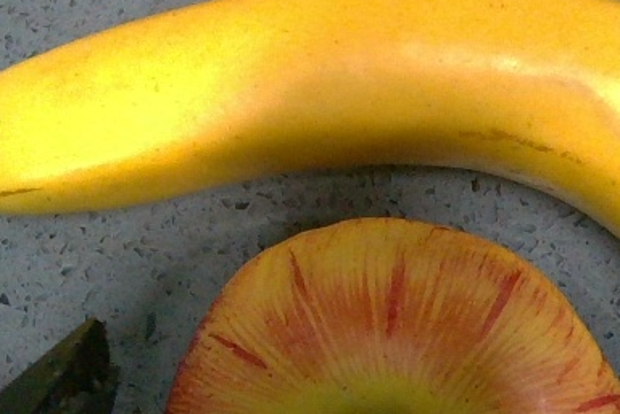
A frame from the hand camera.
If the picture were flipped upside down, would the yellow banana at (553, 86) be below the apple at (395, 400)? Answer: Yes
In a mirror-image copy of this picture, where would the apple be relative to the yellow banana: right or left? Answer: Right
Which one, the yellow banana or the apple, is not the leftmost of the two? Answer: The yellow banana
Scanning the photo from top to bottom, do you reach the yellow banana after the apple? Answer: No
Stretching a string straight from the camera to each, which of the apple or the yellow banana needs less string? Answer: The apple
